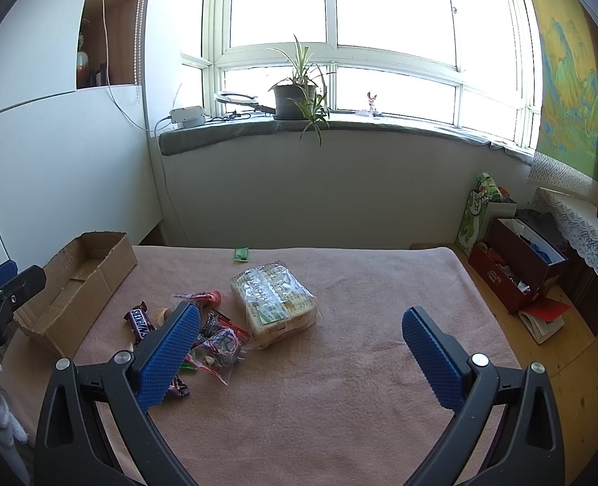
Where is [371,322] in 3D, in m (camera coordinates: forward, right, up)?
(0.286, 0.090, -0.100)

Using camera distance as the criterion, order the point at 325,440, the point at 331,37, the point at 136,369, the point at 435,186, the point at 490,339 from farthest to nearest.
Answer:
the point at 331,37, the point at 435,186, the point at 490,339, the point at 325,440, the point at 136,369

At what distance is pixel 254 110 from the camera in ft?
3.48

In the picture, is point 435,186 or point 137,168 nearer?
point 137,168

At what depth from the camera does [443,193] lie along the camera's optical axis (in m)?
0.77

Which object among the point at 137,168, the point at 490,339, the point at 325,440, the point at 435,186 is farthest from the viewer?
the point at 435,186

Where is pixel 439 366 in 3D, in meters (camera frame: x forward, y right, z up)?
(0.068, 0.049, -0.044)

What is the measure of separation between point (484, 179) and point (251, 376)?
0.93 meters

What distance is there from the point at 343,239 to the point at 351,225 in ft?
0.20

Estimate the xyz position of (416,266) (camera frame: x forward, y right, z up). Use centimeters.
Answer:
(37.4, 19.5, -3.9)

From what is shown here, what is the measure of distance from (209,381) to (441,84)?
1.84 metres

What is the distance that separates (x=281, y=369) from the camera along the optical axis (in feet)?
0.77

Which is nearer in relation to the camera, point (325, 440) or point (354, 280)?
point (325, 440)

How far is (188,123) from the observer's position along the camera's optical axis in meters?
0.74

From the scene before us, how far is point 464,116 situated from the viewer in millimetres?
1228

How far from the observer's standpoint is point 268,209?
2.637 feet

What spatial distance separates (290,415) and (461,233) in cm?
94.2

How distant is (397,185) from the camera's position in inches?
29.95

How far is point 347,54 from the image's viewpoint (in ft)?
3.64

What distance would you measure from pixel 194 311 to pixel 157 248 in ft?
1.33

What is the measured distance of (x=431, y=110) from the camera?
1.27 metres

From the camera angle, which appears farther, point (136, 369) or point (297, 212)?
point (297, 212)

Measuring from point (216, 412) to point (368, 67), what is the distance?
1.63 meters
